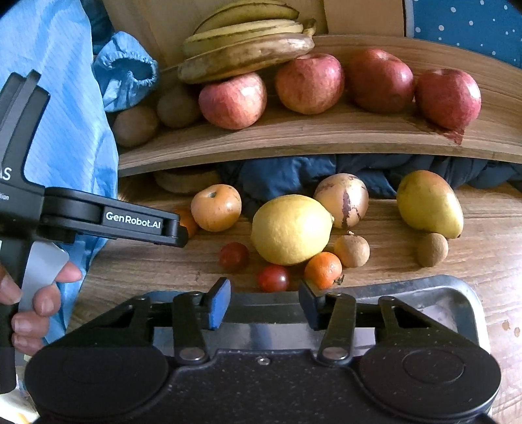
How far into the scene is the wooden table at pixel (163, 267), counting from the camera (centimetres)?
22.9

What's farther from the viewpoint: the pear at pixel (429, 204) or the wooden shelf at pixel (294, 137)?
wooden shelf

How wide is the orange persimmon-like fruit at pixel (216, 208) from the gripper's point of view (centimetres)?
4.8

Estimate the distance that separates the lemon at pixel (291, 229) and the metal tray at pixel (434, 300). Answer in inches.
4.8

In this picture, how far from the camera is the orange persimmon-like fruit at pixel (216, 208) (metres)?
0.214

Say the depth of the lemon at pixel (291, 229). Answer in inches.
6.7

